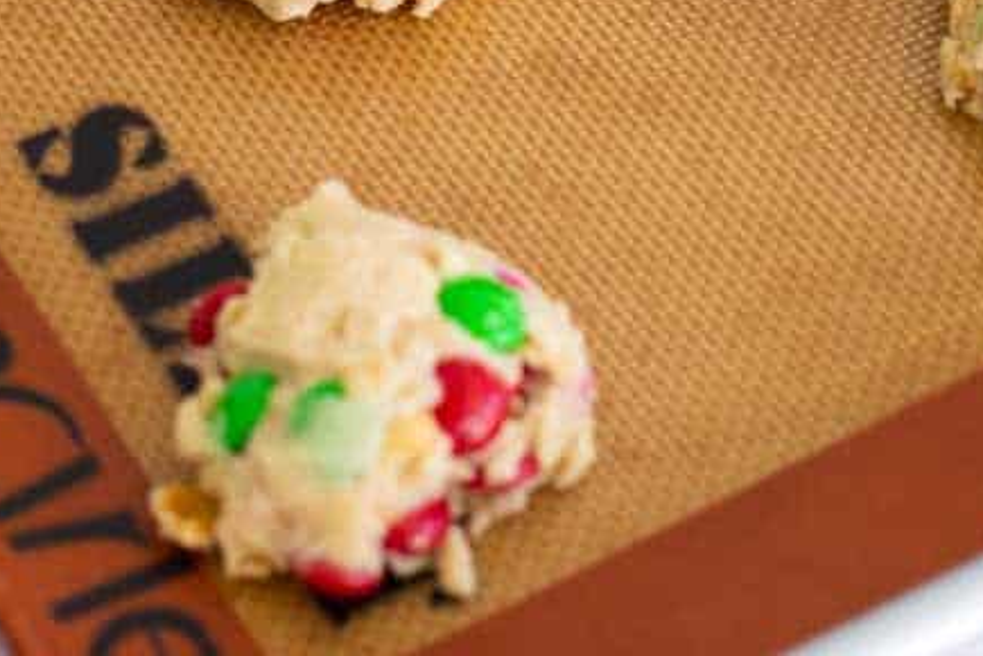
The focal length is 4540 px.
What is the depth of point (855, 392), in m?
0.577
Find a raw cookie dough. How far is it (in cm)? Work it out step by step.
Location: (371, 406)
Edge pixels: (154, 492), (572, 324)
Apparent size = √((572 - 154)² + (492 - 324)²) = 450 px
True size ≈ 5.5 cm
Depth = focal length · true size / apparent size = 4540 · 5.5 / 450 = 55.5 cm
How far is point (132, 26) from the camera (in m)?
0.623
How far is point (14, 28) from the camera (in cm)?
62.3
